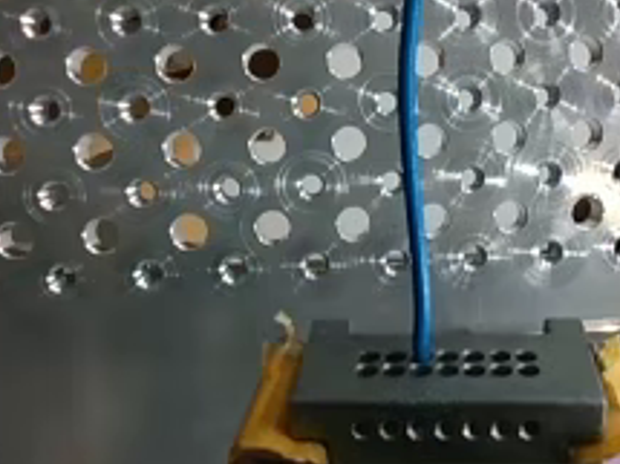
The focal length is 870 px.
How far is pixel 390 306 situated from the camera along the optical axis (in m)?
0.22

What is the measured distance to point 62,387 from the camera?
0.728 feet

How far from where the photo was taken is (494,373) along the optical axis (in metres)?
0.12

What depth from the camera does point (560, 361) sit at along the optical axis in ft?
0.38

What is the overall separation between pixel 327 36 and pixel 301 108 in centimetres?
1.8

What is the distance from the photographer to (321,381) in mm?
118

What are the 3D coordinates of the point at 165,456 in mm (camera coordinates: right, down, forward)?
(-36, 56, 224)

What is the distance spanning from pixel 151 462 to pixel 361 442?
12.3cm

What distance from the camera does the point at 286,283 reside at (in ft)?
0.72

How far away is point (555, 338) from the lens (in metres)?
0.12

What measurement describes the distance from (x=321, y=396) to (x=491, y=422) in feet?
0.07

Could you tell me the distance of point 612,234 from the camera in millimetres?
216

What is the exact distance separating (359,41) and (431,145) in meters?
0.03

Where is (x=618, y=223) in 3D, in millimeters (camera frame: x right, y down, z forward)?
(79, -2, 216)

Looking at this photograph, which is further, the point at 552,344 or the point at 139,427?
the point at 139,427

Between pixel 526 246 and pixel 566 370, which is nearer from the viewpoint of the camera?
pixel 566 370

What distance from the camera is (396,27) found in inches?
8.31

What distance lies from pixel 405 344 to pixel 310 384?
1.6cm

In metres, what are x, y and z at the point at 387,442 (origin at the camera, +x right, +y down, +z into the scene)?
(0.010, 0.028, 0.113)

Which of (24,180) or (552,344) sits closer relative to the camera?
(552,344)

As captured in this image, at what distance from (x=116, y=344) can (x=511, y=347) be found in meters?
0.12
